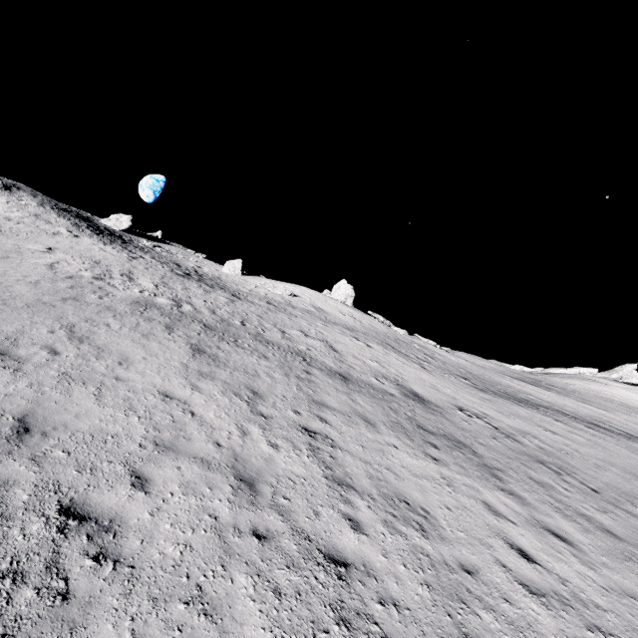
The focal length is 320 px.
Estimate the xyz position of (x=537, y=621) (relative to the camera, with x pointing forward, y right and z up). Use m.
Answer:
(5.53, 3.79, -5.24)

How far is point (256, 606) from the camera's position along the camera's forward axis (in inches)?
168

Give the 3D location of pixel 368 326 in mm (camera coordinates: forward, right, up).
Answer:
(35031, 5419, -821)

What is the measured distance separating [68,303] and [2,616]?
12143mm

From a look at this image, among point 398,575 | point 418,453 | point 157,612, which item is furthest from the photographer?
point 418,453

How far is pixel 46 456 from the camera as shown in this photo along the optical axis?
5.46 m

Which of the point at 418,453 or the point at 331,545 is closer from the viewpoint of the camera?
the point at 331,545

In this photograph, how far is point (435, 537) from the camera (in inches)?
266

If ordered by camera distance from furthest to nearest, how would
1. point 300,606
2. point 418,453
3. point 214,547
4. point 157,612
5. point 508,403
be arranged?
point 508,403 > point 418,453 > point 214,547 > point 300,606 > point 157,612

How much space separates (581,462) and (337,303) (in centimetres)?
2884

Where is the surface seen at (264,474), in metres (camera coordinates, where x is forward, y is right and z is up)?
(6.98, -1.19, -3.39)

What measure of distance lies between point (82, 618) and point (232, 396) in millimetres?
6519

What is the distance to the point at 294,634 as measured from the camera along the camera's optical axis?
4086 millimetres

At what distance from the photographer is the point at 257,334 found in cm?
1784

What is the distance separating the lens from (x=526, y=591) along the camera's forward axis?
20.0ft

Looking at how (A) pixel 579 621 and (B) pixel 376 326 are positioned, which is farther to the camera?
(B) pixel 376 326

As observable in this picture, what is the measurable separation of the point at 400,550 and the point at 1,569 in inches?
234

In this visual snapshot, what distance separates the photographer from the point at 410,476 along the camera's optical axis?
28.9 feet

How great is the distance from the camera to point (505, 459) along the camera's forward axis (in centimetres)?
1206

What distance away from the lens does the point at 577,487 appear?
11547 mm

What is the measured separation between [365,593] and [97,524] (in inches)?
164

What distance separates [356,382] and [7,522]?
41.5ft

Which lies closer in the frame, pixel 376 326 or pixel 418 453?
pixel 418 453
